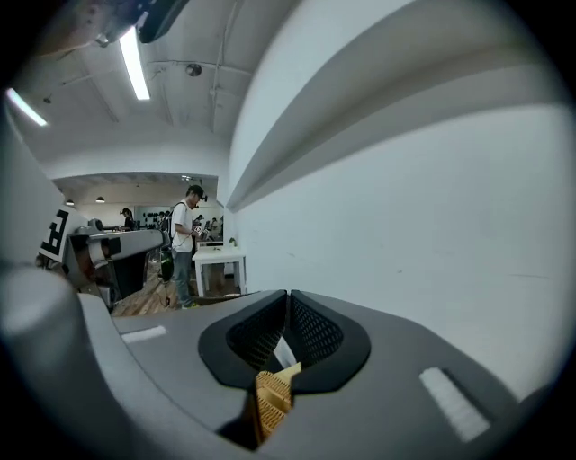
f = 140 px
<question>Which is the more faraway one, pixel 385,190 or the person at pixel 184,238? Answer in a sentence.</question>
<answer>Out of pixel 385,190 and the person at pixel 184,238, the one further from the camera is the person at pixel 184,238.</answer>
<question>At which pixel can you see the white table, and how far away, in m?</question>
<answer>219,260, 1.35m</answer>
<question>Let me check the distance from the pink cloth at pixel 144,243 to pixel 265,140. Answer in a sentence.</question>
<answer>This image doesn't seem to have a pink cloth in it.</answer>
<question>Quick one: pixel 399,169 or pixel 179,147, which is farther out from the camera? Answer in a sentence.</question>
<answer>Of pixel 179,147 and pixel 399,169, the camera is farther from pixel 179,147.</answer>
<question>Give me the range from the camera to pixel 171,191. Answer in a sentence.</question>
<answer>The distance from the camera to pixel 171,191 comes out to 4.49m.</answer>
